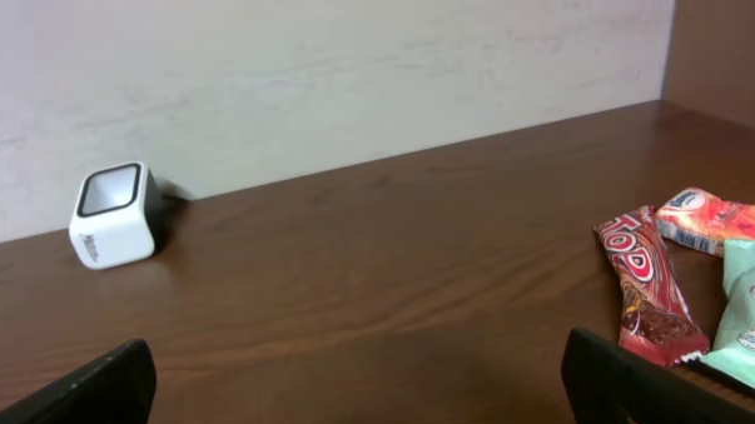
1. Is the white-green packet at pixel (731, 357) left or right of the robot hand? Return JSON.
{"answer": "right"}
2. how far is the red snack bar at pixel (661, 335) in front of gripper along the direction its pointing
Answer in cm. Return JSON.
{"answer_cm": 12.8}
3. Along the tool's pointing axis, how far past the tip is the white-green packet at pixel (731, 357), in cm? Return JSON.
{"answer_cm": 10.3}
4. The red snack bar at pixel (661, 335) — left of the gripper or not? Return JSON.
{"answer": false}
